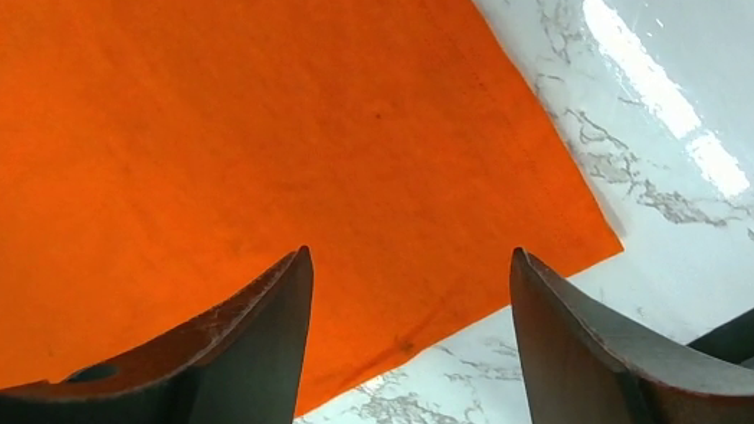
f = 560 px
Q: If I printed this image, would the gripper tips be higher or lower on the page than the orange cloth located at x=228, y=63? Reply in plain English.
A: The gripper tips are lower in the image.
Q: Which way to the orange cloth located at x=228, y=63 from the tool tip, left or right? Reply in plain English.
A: To center on the orange cloth located at x=228, y=63, the arm must translate left.
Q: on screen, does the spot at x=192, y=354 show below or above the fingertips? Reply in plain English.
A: In the image, the spot at x=192, y=354 is below the fingertips.
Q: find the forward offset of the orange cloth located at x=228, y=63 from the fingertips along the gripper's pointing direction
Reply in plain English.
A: For the fingertips to be even with the orange cloth located at x=228, y=63, the arm must advance 10.0 centimeters.
